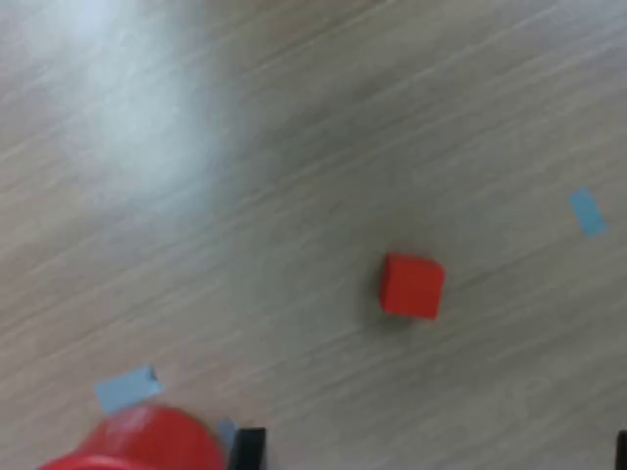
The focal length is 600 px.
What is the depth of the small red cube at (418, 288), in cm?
28.0
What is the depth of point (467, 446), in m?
0.319
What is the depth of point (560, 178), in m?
0.301
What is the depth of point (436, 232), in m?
0.306
